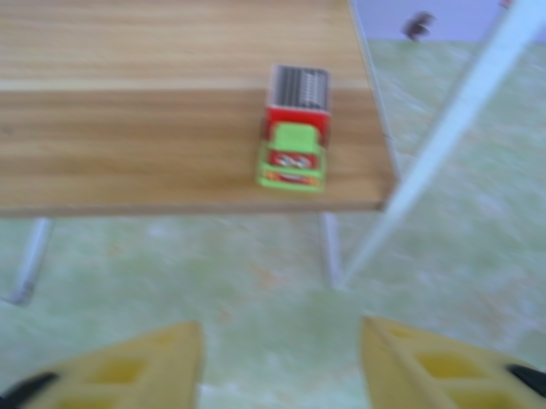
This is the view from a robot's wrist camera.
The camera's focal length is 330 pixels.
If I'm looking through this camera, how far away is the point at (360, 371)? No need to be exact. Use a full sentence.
Seen from the camera, the point at (360, 371) lies at a depth of 11 in.

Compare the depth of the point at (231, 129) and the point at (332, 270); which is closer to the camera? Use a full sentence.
The nearer to the camera, of the point at (231, 129) and the point at (332, 270), is the point at (231, 129).

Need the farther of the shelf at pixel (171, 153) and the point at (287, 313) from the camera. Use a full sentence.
From the camera's viewpoint, the farther of the shelf at pixel (171, 153) and the point at (287, 313) is the point at (287, 313).

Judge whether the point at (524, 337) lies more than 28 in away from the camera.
no

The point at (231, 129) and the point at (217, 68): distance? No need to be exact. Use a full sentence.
The distance of the point at (231, 129) from the point at (217, 68) is about 2 in.

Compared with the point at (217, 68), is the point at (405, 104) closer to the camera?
no

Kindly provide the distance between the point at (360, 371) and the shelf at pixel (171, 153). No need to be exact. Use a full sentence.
The Euclidean distance from the point at (360, 371) to the shelf at pixel (171, 153) measures 9 in.

